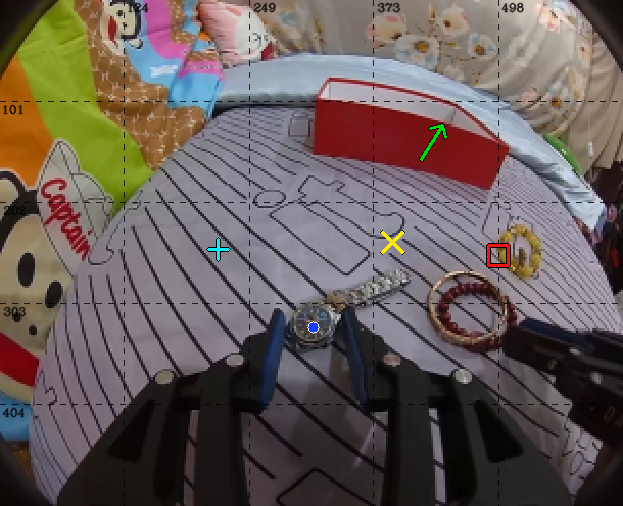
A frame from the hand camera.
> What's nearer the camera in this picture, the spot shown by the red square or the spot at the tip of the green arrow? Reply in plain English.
Looks like the spot shown by the red square.
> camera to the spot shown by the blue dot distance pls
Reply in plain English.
Roughly 11.8 cm.
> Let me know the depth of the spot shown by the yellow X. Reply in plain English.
It's about 16.8 cm away.
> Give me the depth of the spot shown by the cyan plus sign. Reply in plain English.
15.7 cm or so.
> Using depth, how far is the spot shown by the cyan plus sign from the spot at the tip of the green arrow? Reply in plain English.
Straight line: 23.7 cm.
